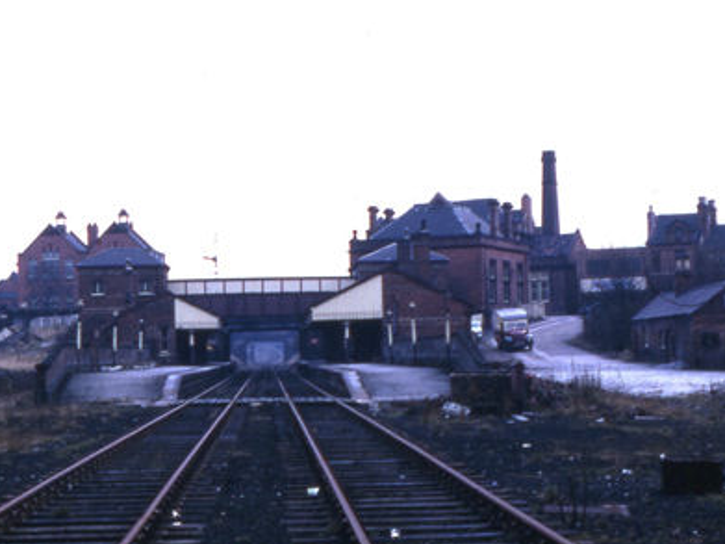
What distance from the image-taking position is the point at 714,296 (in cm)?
3724

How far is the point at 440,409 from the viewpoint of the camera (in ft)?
72.1

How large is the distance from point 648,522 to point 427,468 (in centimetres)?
396

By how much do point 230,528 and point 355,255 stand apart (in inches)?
2483

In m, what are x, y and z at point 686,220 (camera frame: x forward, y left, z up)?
(77.90, -27.62, 4.40)

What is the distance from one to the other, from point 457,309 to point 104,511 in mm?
40666

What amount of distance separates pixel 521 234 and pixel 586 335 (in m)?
20.2

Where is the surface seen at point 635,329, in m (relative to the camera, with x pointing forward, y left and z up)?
(45.97, -13.76, -2.92)

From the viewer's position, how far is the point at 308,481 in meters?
11.4

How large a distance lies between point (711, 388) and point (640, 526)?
722 inches

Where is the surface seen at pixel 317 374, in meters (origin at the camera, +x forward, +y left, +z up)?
(47.08, 2.35, -5.38)

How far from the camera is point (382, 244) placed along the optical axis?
68.0 metres

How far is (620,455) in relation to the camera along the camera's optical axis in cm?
1352

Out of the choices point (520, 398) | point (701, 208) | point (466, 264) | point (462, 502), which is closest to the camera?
point (462, 502)

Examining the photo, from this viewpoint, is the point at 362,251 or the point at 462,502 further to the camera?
the point at 362,251

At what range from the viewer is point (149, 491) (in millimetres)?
10566

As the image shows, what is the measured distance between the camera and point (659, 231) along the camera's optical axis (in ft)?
252

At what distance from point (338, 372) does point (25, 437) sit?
61.7 ft

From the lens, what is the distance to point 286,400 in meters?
27.7

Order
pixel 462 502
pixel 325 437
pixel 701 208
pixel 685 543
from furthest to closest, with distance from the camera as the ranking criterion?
pixel 701 208 → pixel 325 437 → pixel 462 502 → pixel 685 543

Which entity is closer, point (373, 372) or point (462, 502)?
point (462, 502)

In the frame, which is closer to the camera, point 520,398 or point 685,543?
point 685,543

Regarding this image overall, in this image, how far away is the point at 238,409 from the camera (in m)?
24.9
